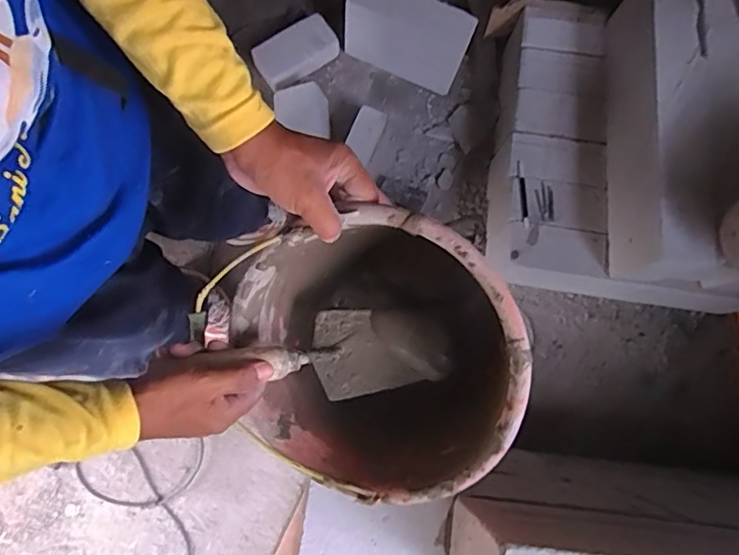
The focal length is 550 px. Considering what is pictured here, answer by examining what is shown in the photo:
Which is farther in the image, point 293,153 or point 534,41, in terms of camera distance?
point 534,41

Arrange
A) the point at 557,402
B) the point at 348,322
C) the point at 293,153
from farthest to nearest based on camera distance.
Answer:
the point at 557,402
the point at 348,322
the point at 293,153

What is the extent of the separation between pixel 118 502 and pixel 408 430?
0.938m

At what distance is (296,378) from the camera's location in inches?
24.48

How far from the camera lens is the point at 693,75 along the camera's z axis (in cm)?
103.5

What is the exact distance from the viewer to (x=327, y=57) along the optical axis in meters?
1.369

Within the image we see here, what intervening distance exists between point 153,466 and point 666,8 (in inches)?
55.51

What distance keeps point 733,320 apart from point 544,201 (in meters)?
0.588

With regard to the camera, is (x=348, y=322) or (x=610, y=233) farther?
(x=610, y=233)

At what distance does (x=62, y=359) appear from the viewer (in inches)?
23.63

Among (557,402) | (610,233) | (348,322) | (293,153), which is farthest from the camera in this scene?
(557,402)

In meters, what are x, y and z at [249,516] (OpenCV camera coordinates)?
(-0.269, 0.533, 1.243)

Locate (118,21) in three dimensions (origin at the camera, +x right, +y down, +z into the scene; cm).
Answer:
(-18.2, -18.6, 39.5)

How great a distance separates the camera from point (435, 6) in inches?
49.45

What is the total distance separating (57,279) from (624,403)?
4.063ft

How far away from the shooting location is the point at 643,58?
3.934 feet

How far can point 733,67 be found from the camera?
1.046 m

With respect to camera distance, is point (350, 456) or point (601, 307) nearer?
point (350, 456)

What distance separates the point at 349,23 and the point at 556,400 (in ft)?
3.361

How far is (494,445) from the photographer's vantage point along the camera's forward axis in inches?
18.44

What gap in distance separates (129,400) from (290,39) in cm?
115.2

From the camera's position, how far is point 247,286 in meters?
0.538

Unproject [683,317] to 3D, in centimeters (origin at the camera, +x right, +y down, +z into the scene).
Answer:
(76.4, 9.8, 136.8)
